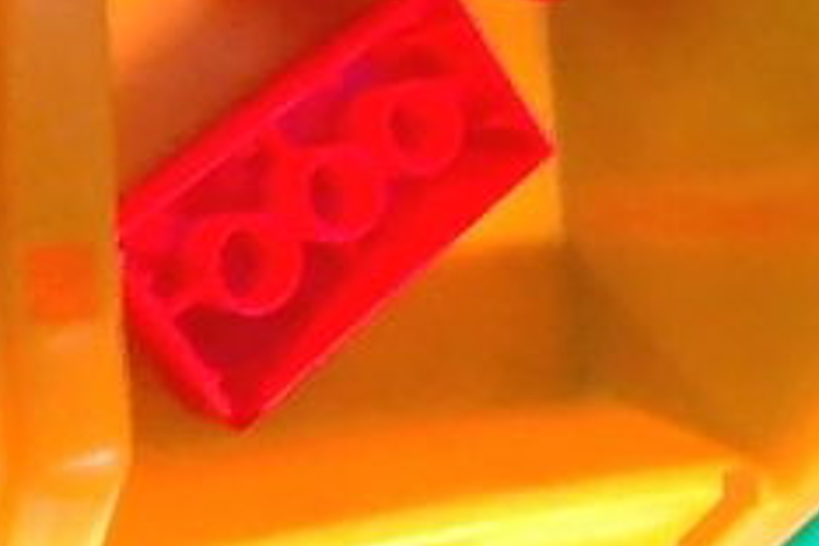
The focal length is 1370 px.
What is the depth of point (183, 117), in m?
0.20
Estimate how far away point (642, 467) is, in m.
0.19
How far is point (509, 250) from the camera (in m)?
0.23
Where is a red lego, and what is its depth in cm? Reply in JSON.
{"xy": [264, 243], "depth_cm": 18.7}
